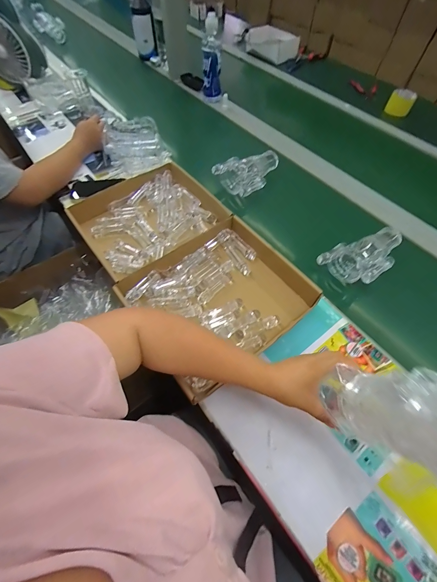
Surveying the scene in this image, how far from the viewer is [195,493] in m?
0.269

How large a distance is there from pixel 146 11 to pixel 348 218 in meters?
1.223

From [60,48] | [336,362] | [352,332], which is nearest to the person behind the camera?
[336,362]

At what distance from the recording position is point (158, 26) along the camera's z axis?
1.129 meters

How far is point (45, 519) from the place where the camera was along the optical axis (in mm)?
177

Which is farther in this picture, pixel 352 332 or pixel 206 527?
pixel 352 332

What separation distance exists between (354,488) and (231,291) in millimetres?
398

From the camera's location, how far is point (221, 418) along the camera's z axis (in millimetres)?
457

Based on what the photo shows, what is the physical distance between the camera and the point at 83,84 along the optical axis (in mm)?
891

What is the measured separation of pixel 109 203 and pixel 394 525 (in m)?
0.839

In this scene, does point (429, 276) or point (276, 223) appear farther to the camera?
point (276, 223)

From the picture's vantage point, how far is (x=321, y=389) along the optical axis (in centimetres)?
36.5

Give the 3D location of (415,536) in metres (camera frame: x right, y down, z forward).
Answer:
(0.281, 0.350, 0.379)

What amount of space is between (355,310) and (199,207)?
46.4 centimetres

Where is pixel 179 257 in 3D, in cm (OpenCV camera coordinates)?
(-8.5, -7.3, 58.4)

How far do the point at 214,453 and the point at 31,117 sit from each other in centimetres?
127.4

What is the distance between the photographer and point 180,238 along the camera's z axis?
64.9 cm

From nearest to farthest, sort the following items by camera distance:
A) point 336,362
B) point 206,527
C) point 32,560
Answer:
point 32,560 → point 206,527 → point 336,362

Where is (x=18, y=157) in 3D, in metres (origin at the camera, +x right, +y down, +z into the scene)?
(-0.799, -0.537, 1.064)

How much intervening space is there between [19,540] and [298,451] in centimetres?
38.5

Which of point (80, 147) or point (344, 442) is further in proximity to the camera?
point (80, 147)

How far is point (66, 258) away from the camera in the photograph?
0.752m

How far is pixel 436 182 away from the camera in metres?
1.295
